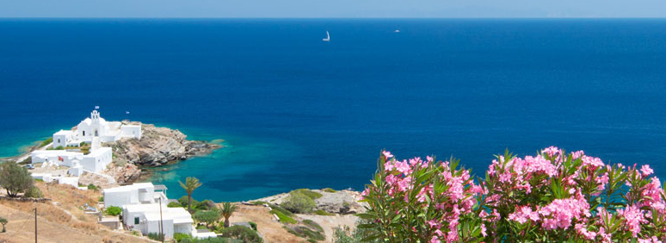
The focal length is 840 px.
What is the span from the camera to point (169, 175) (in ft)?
175

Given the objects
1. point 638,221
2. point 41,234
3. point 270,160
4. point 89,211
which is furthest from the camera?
point 270,160

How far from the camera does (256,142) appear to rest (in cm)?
6249

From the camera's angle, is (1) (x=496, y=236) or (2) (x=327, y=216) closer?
(1) (x=496, y=236)

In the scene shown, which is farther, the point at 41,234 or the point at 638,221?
the point at 41,234

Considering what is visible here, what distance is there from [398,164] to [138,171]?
5221 cm

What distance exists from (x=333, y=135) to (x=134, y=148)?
1532cm

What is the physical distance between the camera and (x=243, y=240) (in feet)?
102

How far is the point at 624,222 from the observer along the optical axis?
3.55 metres

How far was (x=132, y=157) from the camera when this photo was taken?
5599 cm

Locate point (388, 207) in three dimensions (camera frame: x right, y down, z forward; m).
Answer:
(0.24, 0.37, 3.62)

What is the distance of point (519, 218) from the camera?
11.7ft

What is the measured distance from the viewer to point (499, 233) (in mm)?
3869

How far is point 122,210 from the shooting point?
37406 mm

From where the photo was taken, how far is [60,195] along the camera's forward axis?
4264 cm

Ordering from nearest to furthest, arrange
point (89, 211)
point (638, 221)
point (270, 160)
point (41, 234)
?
point (638, 221), point (41, 234), point (89, 211), point (270, 160)

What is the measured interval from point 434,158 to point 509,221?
48 centimetres

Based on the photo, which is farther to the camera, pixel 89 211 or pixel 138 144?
pixel 138 144

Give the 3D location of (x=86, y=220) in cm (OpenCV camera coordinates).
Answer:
(-1066, 427, 3676)

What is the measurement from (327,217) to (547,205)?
36157mm

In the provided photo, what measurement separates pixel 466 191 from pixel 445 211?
0.61 ft

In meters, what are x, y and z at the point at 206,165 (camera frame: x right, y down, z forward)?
(-8.26, 2.92, 55.56)

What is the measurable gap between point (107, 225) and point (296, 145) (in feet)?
85.4
